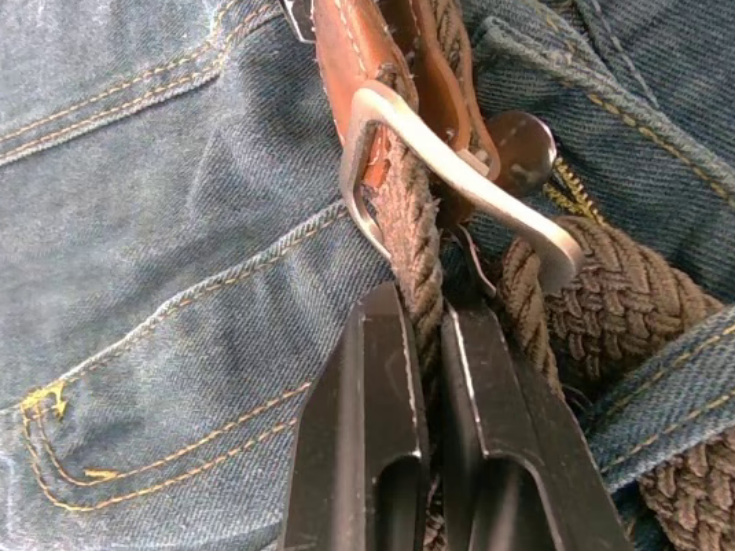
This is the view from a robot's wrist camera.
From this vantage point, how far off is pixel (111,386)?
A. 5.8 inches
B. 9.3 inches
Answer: A
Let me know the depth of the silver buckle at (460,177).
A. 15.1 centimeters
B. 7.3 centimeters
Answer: B
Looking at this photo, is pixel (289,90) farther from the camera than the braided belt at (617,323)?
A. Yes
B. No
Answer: A
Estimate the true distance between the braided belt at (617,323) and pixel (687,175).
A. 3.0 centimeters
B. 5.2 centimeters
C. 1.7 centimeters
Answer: A
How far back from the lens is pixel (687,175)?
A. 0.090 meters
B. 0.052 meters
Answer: A
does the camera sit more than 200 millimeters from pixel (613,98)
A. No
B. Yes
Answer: A
